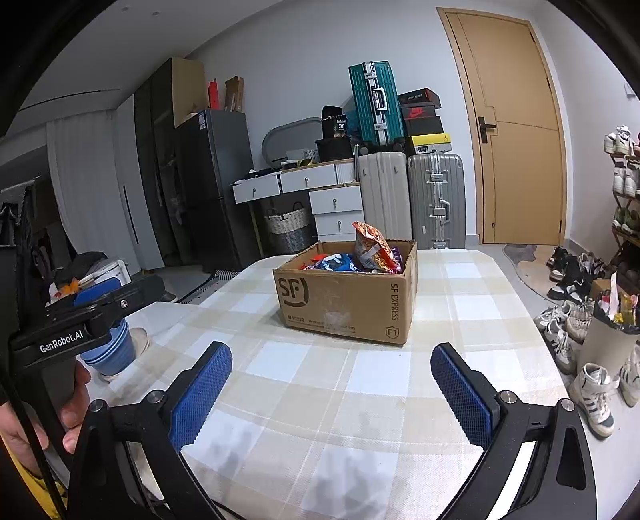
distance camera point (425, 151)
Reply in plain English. Point (425, 151) has a depth from the camera of 4.6 ft.
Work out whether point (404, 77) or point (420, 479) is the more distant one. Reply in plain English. Of point (404, 77) and point (420, 479), the more remote from the camera is point (404, 77).
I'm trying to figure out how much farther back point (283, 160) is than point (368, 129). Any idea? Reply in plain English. Along the optical axis, point (283, 160) lies beyond point (368, 129) by 1.9 ft.
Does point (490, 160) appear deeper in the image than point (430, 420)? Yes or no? Yes
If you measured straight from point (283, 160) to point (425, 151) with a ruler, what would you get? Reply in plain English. The estimated distance from point (425, 151) to point (283, 160) is 4.1 ft.
